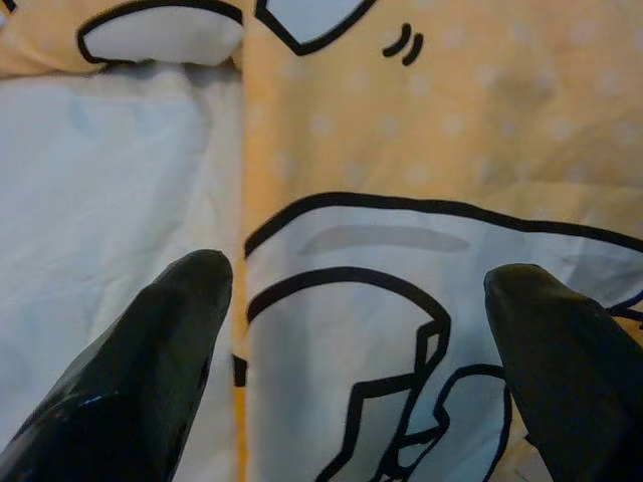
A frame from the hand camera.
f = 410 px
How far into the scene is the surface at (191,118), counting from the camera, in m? Approximately 0.21 m
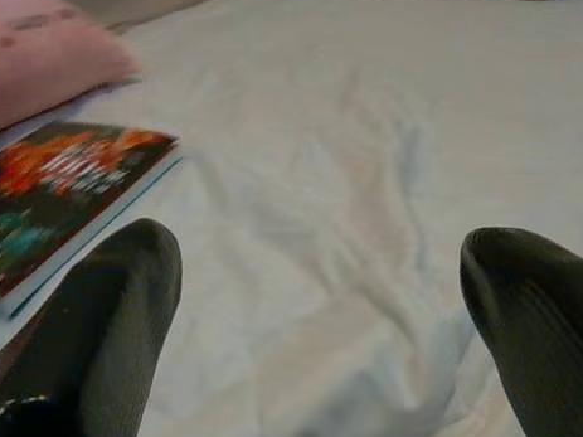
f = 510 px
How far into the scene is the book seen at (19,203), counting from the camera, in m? Approximately 0.37 m
